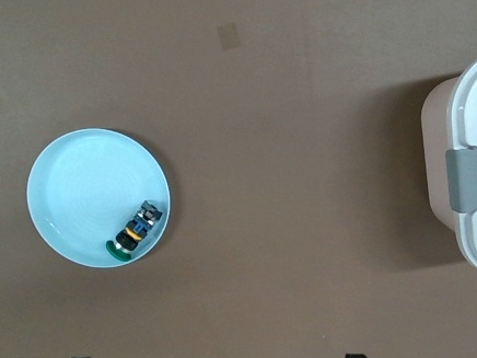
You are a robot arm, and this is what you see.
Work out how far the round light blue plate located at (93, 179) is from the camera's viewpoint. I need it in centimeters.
Roughly 56.4cm from the viewpoint.

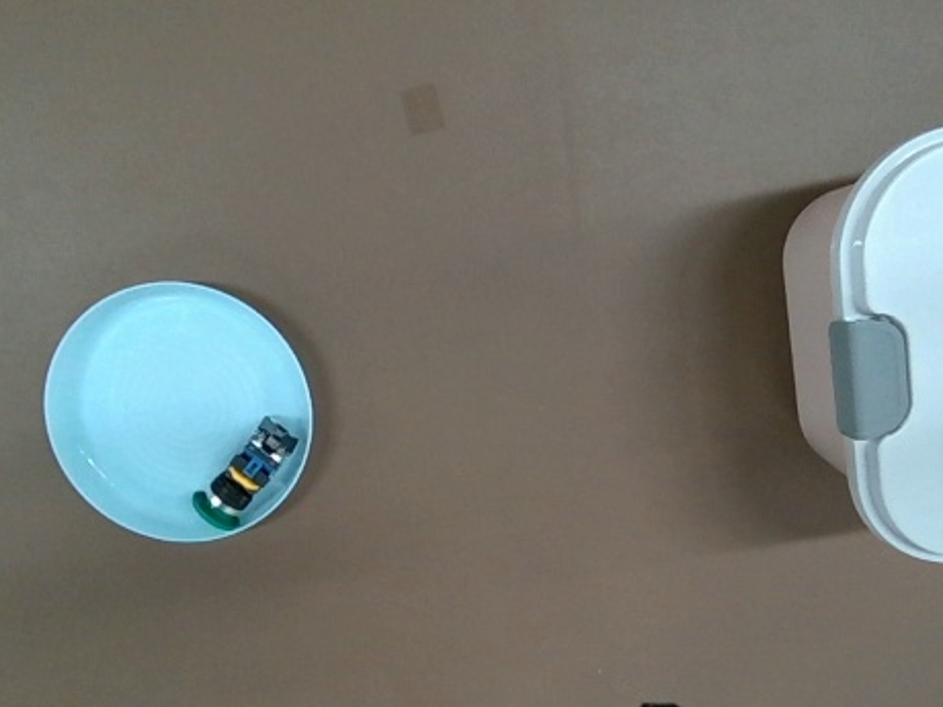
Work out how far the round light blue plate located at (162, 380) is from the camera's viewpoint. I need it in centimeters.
Roughly 56.4cm from the viewpoint.

